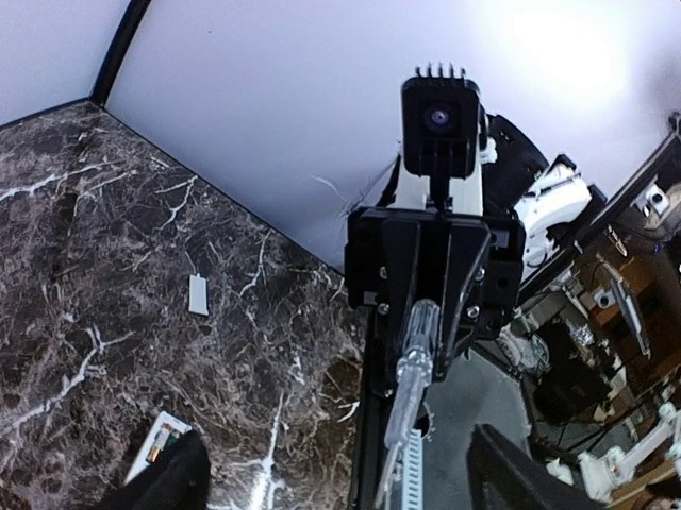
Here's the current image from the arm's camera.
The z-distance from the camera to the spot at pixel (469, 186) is 0.19 metres.
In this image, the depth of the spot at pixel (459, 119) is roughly 0.15 metres.
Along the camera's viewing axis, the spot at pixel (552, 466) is 0.67 metres out.
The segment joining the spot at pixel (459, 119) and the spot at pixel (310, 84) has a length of 0.53 metres.
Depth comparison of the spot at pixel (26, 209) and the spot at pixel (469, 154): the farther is the spot at pixel (26, 209).
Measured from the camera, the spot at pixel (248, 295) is 0.52 metres away.
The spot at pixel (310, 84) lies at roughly 0.61 metres from the camera.
